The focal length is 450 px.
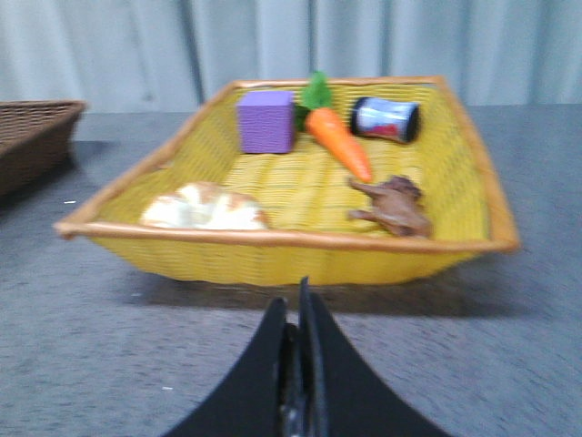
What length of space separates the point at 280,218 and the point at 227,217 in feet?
0.273

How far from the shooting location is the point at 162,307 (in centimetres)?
33.0

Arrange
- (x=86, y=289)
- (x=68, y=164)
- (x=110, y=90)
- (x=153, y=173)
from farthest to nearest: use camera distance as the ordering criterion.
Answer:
(x=110, y=90)
(x=68, y=164)
(x=153, y=173)
(x=86, y=289)

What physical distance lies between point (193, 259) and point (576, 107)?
2.120ft

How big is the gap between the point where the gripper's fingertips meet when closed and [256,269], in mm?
190

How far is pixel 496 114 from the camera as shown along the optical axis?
0.673 metres

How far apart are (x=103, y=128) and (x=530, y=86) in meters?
0.671

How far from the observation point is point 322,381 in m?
0.075

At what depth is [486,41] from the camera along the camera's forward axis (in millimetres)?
668

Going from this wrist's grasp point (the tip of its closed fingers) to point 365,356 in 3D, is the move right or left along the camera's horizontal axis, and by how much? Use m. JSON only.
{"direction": "right", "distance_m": 0.044}

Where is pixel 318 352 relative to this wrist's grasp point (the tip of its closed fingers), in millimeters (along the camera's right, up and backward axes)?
(3, 5, 32)

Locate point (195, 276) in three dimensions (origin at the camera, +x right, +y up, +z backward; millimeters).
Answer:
(-68, -50, -329)

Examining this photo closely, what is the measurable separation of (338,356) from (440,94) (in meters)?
0.505

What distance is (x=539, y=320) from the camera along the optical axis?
29.6 cm

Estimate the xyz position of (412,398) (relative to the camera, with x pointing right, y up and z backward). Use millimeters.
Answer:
(69, -105, -249)

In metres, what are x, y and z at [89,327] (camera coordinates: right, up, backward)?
(-0.139, -0.084, -0.317)

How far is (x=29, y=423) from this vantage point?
9.84 inches

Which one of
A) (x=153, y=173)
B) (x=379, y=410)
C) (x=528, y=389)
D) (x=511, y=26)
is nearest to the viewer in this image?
(x=379, y=410)

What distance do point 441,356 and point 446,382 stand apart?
0.020m

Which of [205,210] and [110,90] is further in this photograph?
[110,90]

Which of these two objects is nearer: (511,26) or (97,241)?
(97,241)

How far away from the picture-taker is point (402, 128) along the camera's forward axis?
52.5 centimetres

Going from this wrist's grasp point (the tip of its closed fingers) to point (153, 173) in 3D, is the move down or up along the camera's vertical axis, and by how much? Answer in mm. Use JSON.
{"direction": "up", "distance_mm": 64}

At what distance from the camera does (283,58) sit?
28.02 inches

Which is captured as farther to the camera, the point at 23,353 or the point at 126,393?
the point at 23,353

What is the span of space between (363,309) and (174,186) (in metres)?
0.219

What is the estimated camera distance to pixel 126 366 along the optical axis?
28.3 cm
